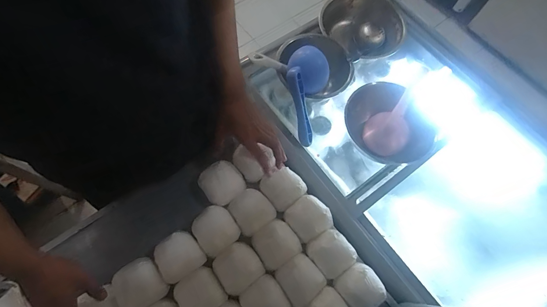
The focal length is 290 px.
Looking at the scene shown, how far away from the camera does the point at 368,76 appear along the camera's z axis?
2.769 feet

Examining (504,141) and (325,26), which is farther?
(504,141)

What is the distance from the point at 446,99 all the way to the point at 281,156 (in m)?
0.77

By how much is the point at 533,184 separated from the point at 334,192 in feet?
2.01

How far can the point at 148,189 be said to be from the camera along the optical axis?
66.2 centimetres

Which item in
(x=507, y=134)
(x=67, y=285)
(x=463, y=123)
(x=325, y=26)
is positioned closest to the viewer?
(x=67, y=285)

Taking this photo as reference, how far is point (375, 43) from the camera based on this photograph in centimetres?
78.1

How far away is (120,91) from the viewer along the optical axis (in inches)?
25.44

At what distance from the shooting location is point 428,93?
111.0cm

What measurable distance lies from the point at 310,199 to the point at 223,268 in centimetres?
21.4

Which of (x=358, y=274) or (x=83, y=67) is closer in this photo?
(x=358, y=274)

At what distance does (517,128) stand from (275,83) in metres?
0.69

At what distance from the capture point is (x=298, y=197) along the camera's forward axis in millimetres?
600

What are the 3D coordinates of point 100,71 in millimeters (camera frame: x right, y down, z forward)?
(-367, -176, 624)

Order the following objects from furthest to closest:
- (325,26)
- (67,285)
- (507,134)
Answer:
(507,134) → (325,26) → (67,285)

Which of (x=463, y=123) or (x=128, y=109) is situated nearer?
(x=128, y=109)

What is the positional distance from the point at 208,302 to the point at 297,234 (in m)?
0.21

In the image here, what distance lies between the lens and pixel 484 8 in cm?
195.1

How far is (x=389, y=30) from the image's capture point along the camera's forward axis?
831 mm

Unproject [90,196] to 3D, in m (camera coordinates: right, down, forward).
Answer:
(-0.372, 0.088, 0.595)

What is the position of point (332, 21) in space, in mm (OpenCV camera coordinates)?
(152, -340, 754)

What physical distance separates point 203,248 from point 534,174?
2.923ft

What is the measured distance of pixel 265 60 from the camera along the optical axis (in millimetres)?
649
